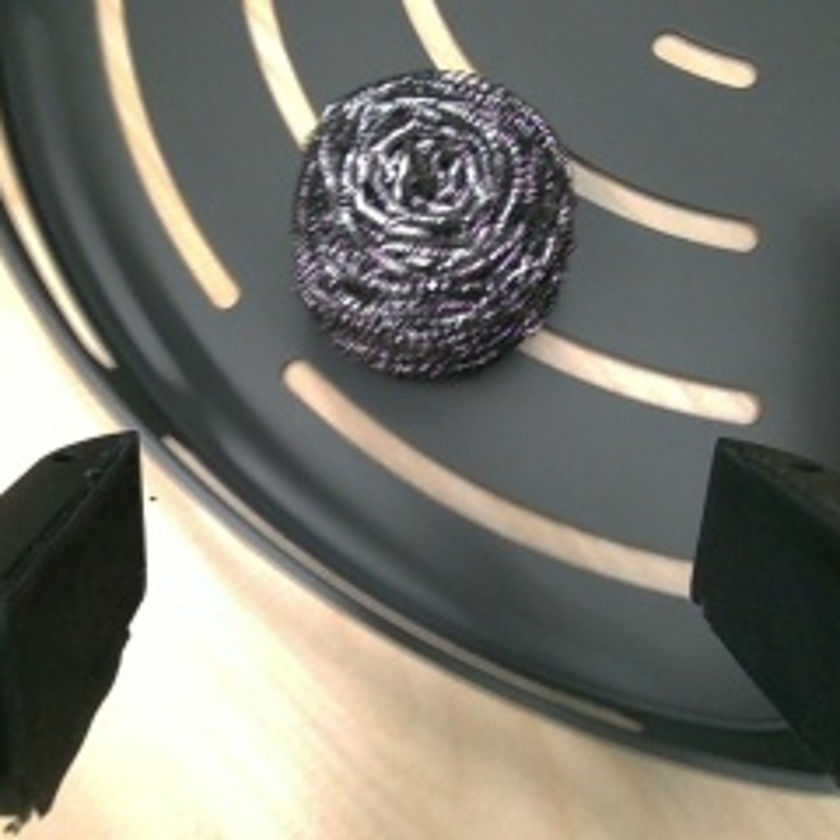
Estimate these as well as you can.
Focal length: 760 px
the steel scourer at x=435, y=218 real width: 2.1 inches
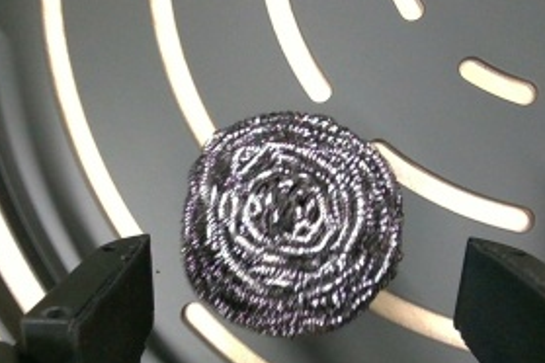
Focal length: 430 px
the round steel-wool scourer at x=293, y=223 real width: 2.1 inches
